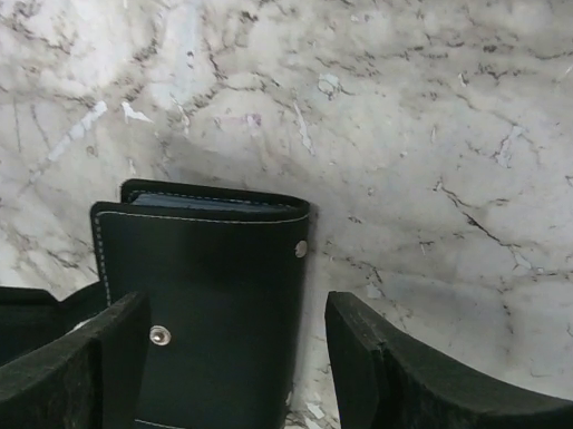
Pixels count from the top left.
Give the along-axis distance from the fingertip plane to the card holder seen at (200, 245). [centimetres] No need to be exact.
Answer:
3
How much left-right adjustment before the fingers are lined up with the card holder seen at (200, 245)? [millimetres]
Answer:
left: 15
